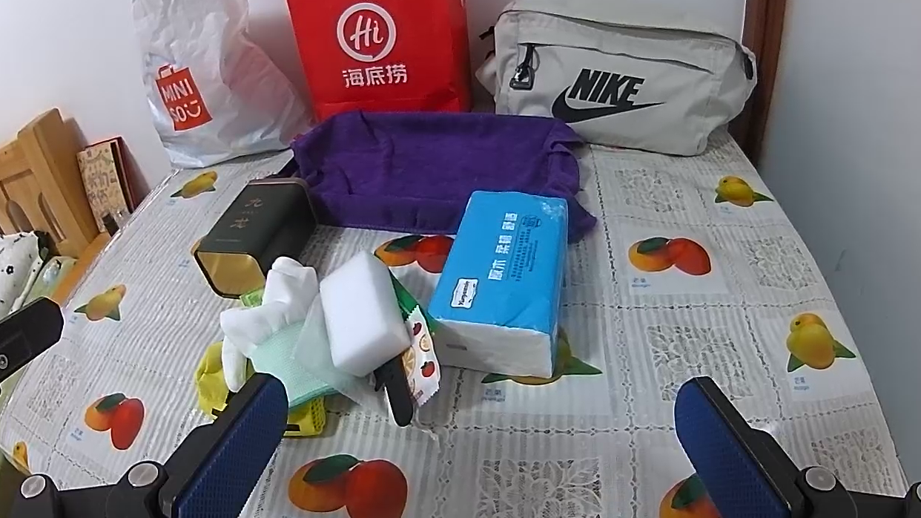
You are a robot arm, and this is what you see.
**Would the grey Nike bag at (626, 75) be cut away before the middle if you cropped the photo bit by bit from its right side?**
Yes

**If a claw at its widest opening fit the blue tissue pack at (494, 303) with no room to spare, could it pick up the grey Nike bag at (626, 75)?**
No

